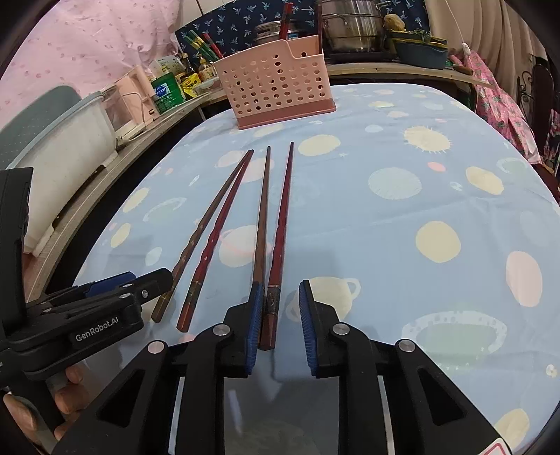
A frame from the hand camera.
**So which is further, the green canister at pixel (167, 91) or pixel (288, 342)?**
Looks like the green canister at pixel (167, 91).

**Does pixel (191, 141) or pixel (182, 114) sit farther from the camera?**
I'd go with pixel (182, 114).

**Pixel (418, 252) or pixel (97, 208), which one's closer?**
pixel (418, 252)

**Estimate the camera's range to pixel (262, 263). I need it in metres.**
Estimated at 0.151 m.

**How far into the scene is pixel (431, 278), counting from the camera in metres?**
Around 0.107 m.

